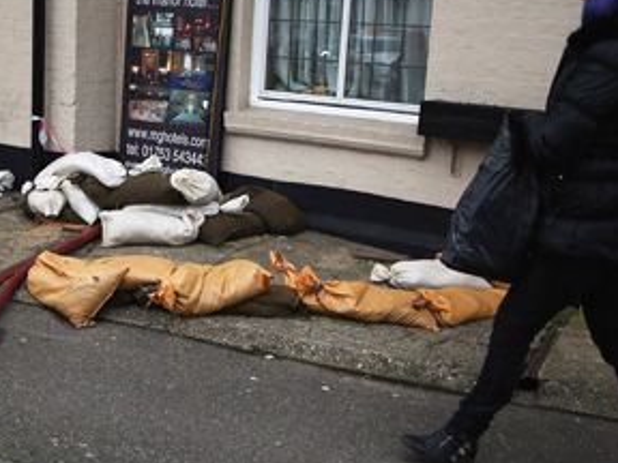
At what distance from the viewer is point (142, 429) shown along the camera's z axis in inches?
192

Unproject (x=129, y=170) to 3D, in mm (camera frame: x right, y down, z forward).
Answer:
(-1525, -523, 9200)

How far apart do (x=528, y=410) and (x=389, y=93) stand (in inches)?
144

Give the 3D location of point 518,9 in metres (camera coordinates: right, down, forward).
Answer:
(1.40, -1.49, 7.58)

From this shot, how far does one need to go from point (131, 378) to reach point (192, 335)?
2.32 ft

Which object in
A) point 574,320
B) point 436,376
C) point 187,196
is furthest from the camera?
point 187,196

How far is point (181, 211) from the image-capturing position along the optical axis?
8.06m

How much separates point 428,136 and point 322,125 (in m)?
0.95

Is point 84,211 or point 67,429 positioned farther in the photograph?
point 84,211

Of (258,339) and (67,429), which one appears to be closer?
(67,429)

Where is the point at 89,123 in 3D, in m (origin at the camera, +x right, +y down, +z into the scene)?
(-1.94, -0.96, 9.50)

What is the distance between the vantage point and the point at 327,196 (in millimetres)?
8552

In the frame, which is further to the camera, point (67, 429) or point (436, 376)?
point (436, 376)

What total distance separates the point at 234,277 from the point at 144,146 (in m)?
3.26

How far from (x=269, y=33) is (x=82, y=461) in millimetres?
5236

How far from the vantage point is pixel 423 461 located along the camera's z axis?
15.5ft

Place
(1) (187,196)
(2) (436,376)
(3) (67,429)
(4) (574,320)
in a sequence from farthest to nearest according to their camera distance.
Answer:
(1) (187,196), (4) (574,320), (2) (436,376), (3) (67,429)

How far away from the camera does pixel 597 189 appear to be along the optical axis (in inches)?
170

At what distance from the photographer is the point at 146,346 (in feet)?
19.6

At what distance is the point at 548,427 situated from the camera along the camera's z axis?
5271 mm

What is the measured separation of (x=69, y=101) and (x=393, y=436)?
5.35m

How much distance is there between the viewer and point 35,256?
7.19 meters

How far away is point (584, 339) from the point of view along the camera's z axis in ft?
21.0
